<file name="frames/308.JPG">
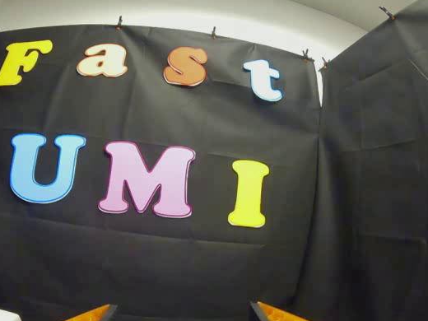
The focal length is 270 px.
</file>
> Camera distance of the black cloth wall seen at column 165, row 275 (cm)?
The depth is 90.9 cm.
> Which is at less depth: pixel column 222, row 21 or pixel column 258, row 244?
Pixel column 258, row 244, by the look of it.
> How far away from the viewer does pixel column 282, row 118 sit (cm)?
122.0 cm or so.
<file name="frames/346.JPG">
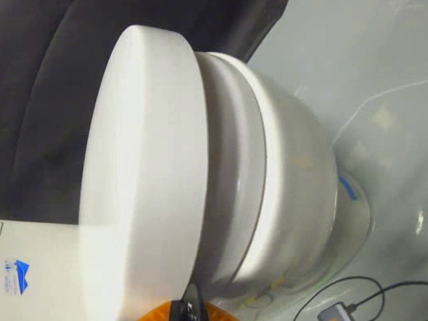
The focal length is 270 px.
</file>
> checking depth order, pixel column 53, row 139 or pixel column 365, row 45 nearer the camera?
I'd say pixel column 365, row 45.
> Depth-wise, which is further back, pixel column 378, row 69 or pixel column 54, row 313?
Pixel column 378, row 69 is further away.
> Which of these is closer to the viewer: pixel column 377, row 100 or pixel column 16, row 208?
I'd say pixel column 377, row 100.
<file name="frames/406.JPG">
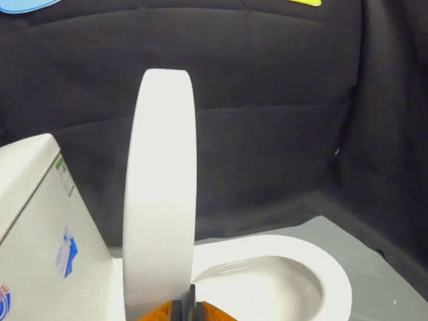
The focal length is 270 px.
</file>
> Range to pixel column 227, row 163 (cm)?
That's 102.1 cm.
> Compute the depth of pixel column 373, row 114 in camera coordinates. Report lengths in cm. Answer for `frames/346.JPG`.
Around 44.6 cm.
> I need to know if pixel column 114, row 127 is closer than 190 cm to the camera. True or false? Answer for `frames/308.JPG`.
True
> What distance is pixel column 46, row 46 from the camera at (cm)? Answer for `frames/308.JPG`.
The depth is 104.5 cm.
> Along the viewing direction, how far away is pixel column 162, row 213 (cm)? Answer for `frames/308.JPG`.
Approximately 97.0 cm.
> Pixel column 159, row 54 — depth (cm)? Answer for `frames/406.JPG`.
Depth: 74.5 cm.
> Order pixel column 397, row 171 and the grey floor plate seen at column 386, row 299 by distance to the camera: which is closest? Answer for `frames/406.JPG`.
The grey floor plate seen at column 386, row 299, it seems.
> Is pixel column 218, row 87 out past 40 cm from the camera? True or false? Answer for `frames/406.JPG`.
True
